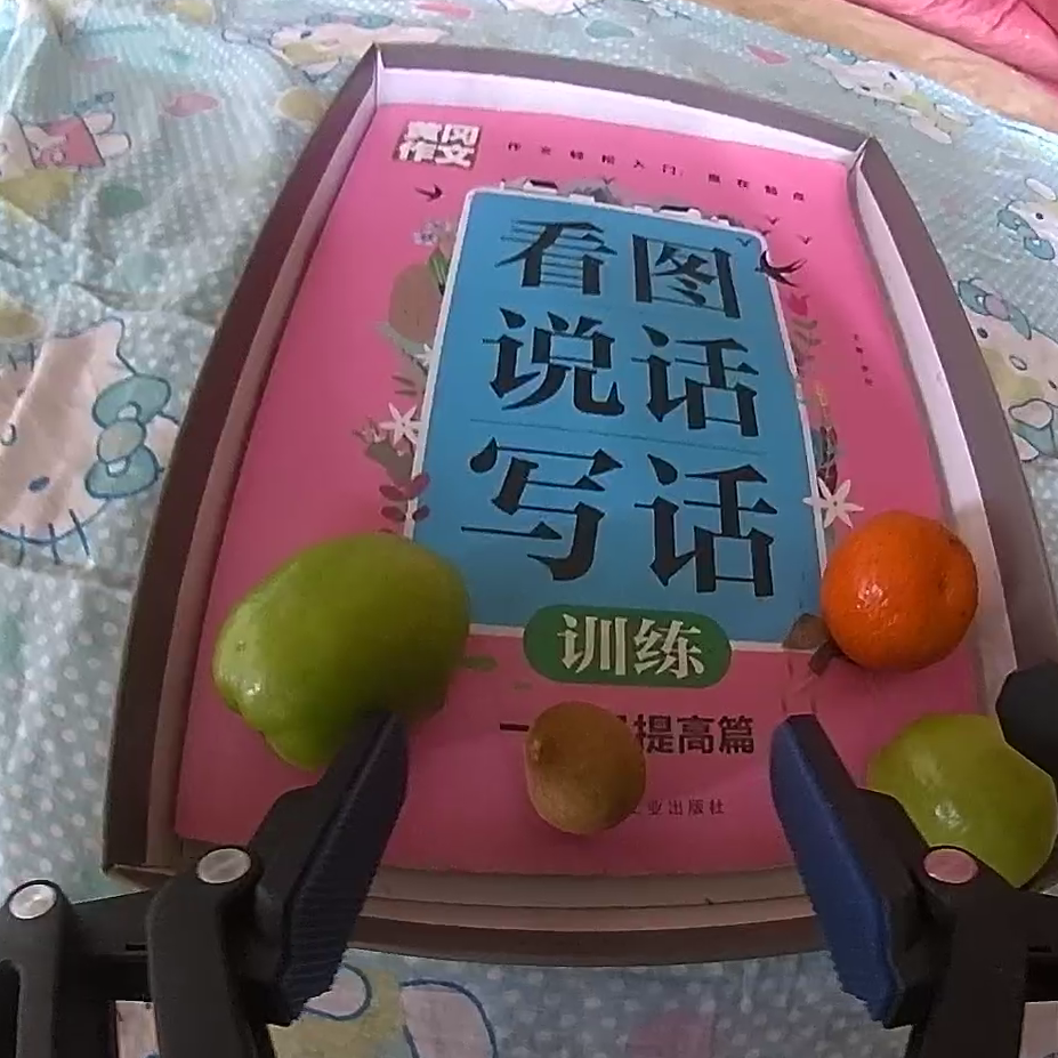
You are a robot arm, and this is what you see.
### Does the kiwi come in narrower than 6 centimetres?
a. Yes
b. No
a

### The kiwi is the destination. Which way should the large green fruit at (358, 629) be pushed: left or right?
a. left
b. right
b

